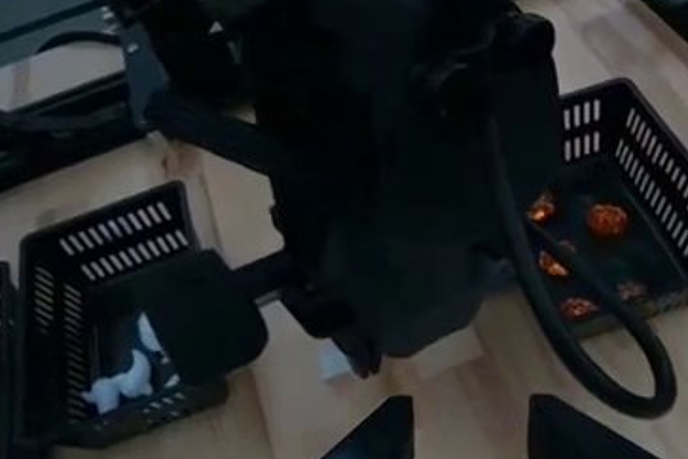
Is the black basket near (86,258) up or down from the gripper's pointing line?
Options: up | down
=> down
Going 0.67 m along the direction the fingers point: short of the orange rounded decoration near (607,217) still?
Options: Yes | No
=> No
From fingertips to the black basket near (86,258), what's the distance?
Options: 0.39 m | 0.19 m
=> 0.39 m
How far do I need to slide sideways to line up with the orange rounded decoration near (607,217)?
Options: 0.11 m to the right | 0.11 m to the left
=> 0.11 m to the right
